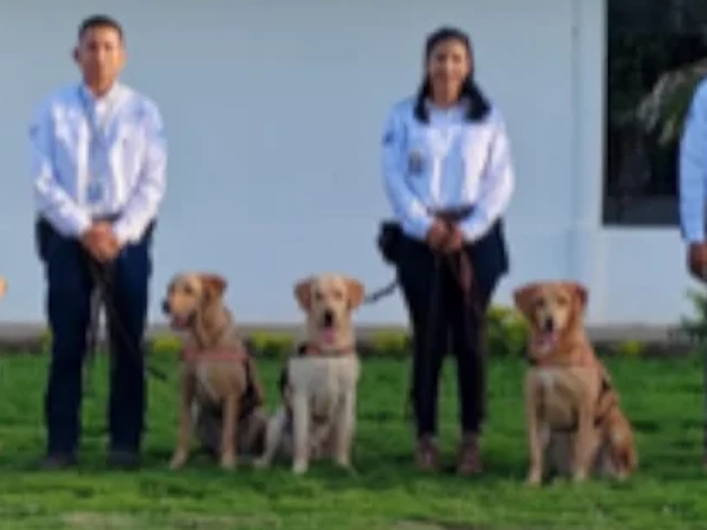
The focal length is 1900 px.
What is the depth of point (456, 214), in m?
7.473
